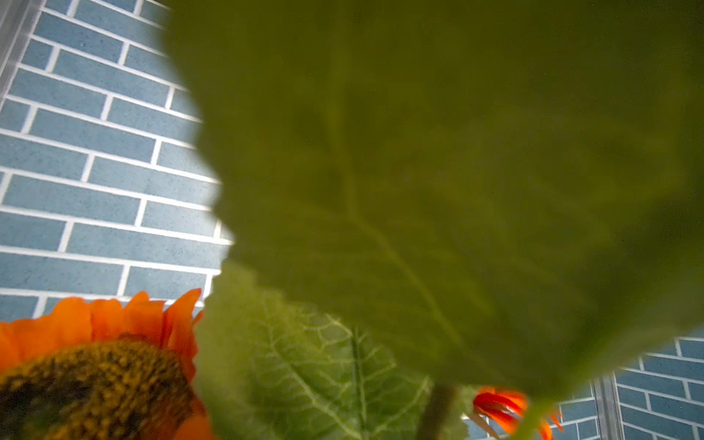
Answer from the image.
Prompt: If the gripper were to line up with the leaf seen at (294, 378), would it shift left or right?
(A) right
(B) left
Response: B

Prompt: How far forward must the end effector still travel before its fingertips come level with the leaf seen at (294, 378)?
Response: 8 mm

